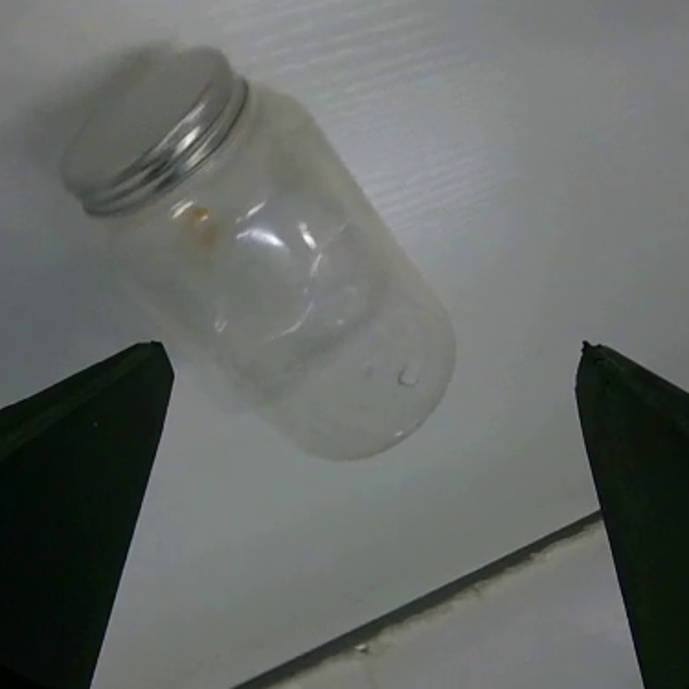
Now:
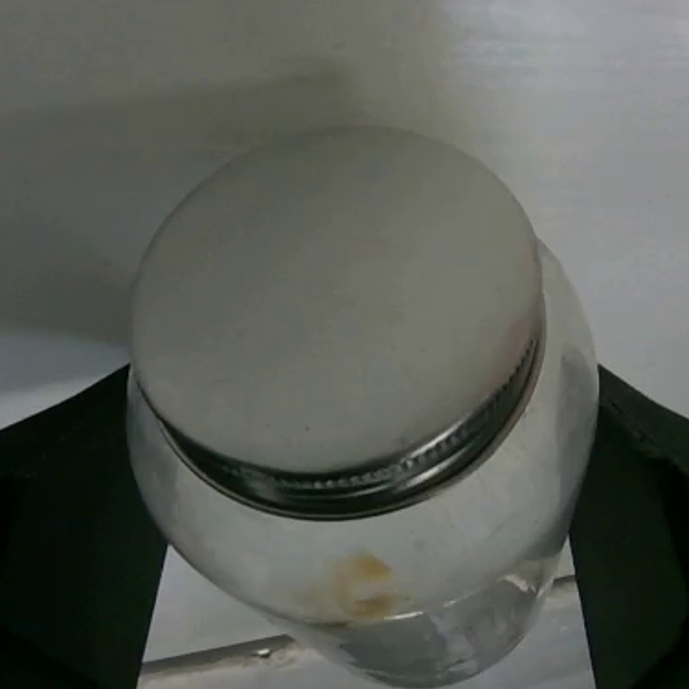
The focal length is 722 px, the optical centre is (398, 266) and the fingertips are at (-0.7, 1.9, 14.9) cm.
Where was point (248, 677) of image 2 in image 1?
[355, 669]
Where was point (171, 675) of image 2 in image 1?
[286, 684]
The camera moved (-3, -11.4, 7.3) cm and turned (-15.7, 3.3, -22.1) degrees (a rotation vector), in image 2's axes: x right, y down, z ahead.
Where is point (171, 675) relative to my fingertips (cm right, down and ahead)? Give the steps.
In image 1: (286, 684)
Lens distortion: small
Corrected for the turn = (286, 684) rotated by (15.7, -3.3, 22.1) degrees = (155, 388)
Parallax in y = 388 - 675 = -287 px
Pixels from centre = 388 - 266 = 122 px
Depth = (focal length × move down - pixels from centre × move ahead) / parallax = (722 × (-11.4) - 122 × 7.3) / (-287) = (-8230.8 - 890.6) / (-287) = -9121.4 / (-287) = 31.8 cm
Right of the camera ≈ -10.1 cm
Down from the camera ≈ 18.2 cm
Offset = (right, down, depth) - fingertips = (-10.1, 18.2, 31.8) - (-0.7, 1.9, 14.9) = (-9.4, 16.3, 16.9) cm
Between the fingers? no
